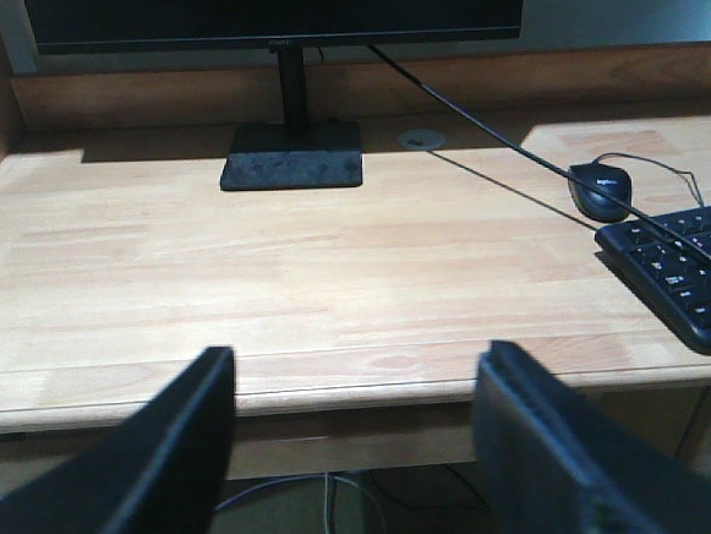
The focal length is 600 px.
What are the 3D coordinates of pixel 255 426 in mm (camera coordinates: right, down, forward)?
(-80, 128, 495)

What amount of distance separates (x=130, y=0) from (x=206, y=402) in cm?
65.7

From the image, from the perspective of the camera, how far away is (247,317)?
1.810ft

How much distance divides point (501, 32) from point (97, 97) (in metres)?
0.549

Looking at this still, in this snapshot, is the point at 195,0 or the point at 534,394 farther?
the point at 195,0

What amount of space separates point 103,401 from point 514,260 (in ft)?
1.283

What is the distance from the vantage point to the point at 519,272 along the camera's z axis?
59.1 centimetres

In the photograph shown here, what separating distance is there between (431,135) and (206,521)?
801 mm

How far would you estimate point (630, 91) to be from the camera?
931mm

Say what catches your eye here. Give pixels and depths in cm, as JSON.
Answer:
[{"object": "black keyboard", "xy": [689, 268], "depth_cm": 52.8}, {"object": "black mouse", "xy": [605, 184], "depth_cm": 65.9}]

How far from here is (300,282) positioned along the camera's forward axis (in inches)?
23.22

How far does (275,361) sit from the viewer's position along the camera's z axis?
506 mm

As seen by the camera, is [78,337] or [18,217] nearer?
[78,337]

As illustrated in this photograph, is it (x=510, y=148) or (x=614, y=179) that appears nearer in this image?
(x=614, y=179)

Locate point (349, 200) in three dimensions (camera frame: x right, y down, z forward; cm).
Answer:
(-0.7, -8.0, 71.8)

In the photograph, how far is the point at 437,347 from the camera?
0.515 meters

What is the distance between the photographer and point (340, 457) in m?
0.513

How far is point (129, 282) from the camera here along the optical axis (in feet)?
1.907
